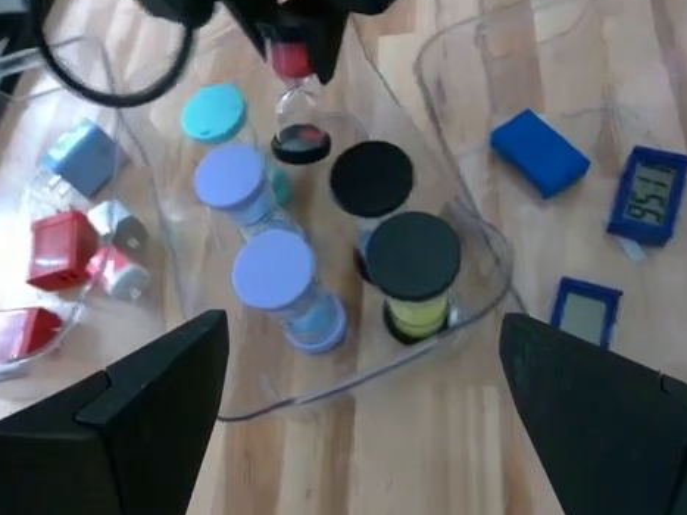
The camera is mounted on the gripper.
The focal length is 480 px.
Input: What's the depth to the surface at [171, 318]?
Output: Its depth is about 14.2in.
Input: Between the surface at [377, 390] and the surface at [250, 246], which is at greater depth?
Output: the surface at [377, 390]
Input: I'm trying to figure out how much farther back the surface at [241, 364] is than the surface at [243, 178]. Any idea?
Output: Looks like 2.4in.
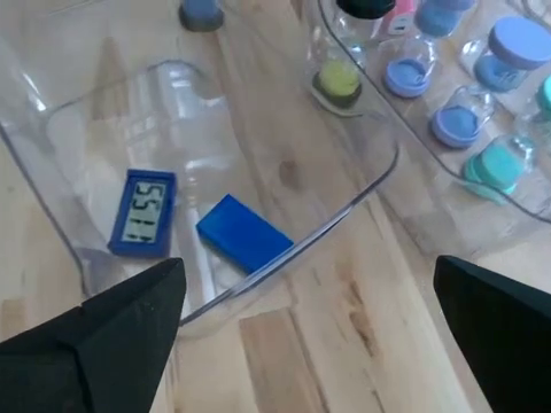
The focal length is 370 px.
Input: What's the depth to the surface at [158, 372]?
Output: Its depth is about 3.5in.
Input: Between the surface at [466, 232] and the surface at [489, 294], which is at greater depth?
Output: the surface at [466, 232]
